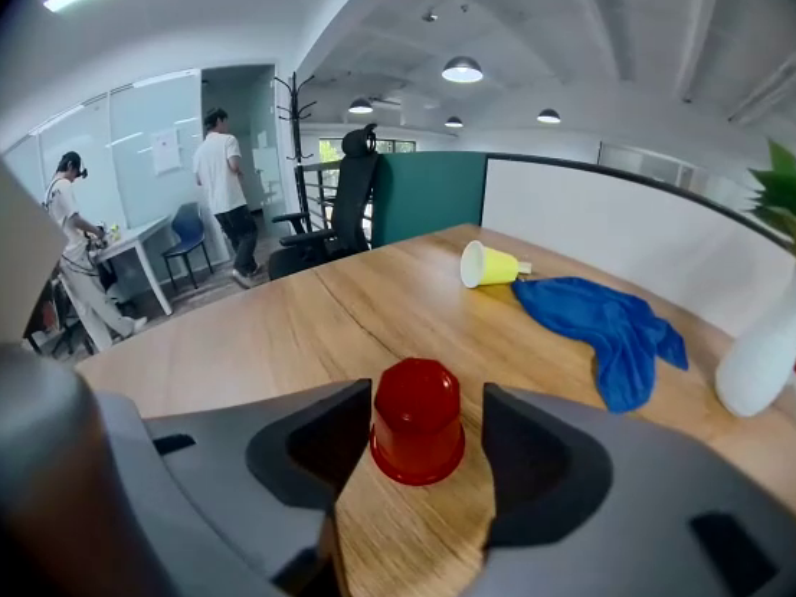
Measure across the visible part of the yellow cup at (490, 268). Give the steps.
Real span ≈ 5.6 cm
Opposite edges: (490, 248), (490, 285)
Span in the image = 285 − 248 = 37 px
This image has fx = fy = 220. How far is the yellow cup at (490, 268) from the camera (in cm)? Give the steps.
Distance = focal length × real span ÷ span in the image = 220 × 5.6 ÷ 37 = 33.3 cm
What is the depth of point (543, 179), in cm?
45.8
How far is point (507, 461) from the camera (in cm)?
6.9
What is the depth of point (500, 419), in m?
0.078
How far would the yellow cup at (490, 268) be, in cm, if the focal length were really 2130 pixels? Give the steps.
Distance = focal length × real span ÷ span in the image = 2130 × 5.6 ÷ 37 = 322.4 cm
